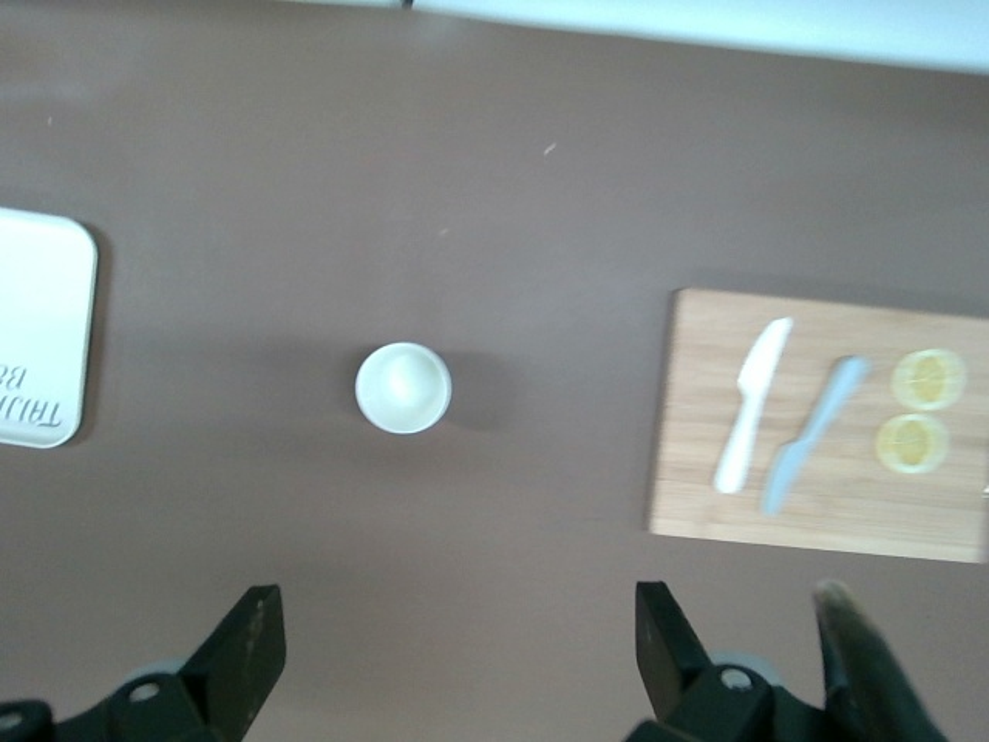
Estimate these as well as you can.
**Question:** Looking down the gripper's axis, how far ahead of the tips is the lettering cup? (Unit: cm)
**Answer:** approximately 41.5cm

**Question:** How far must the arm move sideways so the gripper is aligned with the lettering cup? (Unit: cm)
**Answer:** left by 7.6cm

